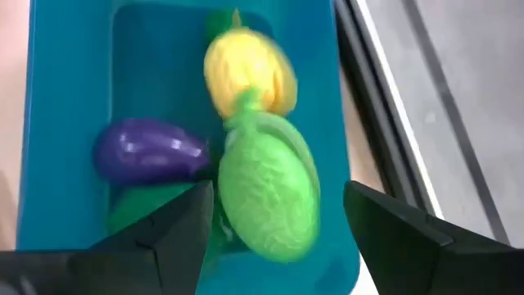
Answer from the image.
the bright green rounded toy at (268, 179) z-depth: 11 centimetres
